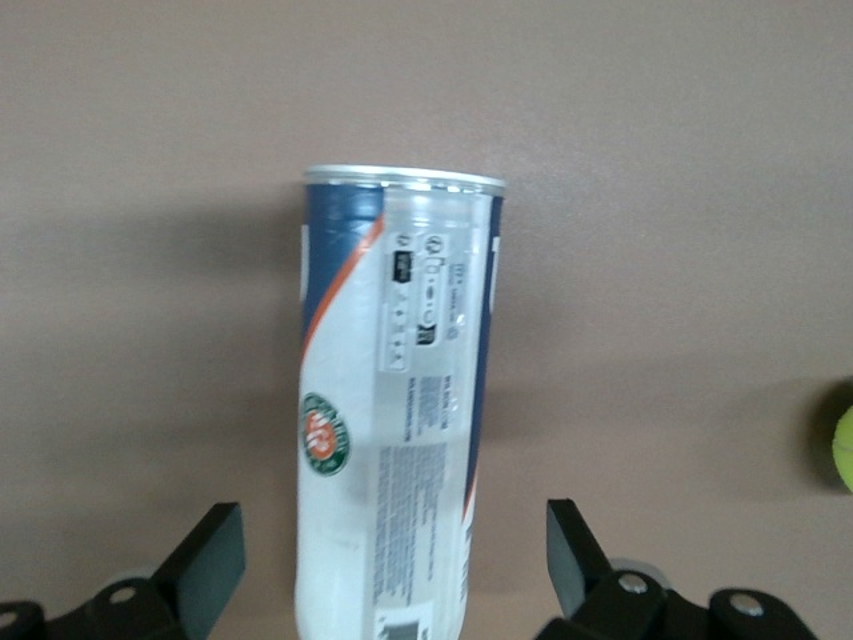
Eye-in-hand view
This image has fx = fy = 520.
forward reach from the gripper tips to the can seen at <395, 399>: 0.8cm.
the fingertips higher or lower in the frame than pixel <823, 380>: Lower.
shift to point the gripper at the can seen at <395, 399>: 0.0cm to the left and 3.4cm up.
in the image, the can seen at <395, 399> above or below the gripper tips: Above.
